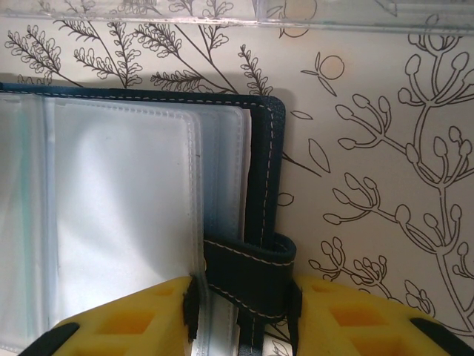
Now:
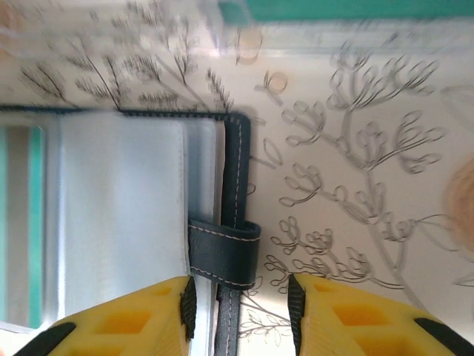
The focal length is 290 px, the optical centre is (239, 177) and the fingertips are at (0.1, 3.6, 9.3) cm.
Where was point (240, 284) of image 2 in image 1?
[268, 316]
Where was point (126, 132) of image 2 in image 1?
[129, 119]
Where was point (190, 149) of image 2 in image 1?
[210, 144]
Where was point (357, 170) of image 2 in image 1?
[428, 187]
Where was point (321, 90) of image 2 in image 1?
[390, 80]
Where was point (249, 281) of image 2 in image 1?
[279, 313]
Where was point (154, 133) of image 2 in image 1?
[165, 123]
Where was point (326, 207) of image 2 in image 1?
[383, 229]
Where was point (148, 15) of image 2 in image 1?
out of view
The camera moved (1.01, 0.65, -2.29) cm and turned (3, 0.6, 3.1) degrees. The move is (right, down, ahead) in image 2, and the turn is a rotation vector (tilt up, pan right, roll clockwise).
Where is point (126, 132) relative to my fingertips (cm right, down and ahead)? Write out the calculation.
In image 1: (129, 119)
Lens distortion: small
Without the rotation = (129, 119) rotated by (-3, -0.6, -3.1) degrees = (124, 140)
Disparity in y = 140 - 132 = 8 px, too small to triangulate
Depth: about 10.7 cm
Right of the camera = (x - centre x) * depth / focal length = (126 - 239) * 10.7 / 290 = -4.2 cm
Down from the camera = (y - centre y) * depth / focal length = (132 - 177) * 10.7 / 290 = -1.7 cm
Offset = (right, down, depth) - fingertips = (-4.2, -1.7, 10.7) - (0.1, 3.6, 9.3) = (-4.3, -5.3, 1.4) cm
Would closing now pinch that exact spot? no
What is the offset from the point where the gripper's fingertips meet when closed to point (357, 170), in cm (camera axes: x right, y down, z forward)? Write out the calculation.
In image 1: (428, 187)
Lens distortion: small
Without the rotation = (428, 187) rotated by (-3, -0.6, -3.1) degrees = (425, 192)
Disparity in x = 425 - 357 = 68 px
Pixels from centre = 425 - 239 = 186 px
Depth = (focal length * move right - pixels from centre * move ahead) / disparity = (290 * 1.01 - 186 * (-2.29)) / 68 = (292.9 - (-425.94)) / 68 = 718.84 / 68 = 10.6 cm
Right of the camera = (x - centre x) * depth / focal length = (357 - 239) * 10.6 / 290 = 4.3 cm
Down from the camera = (y - centre y) * depth / focal length = (170 - 177) * 10.6 / 290 = -0.3 cm
Offset = (right, down, depth) - fingertips = (4.3, -0.3, 10.6) - (0.1, 3.6, 9.3) = (4.2, -3.9, 1.3) cm
Would closing now pinch that exact spot? no
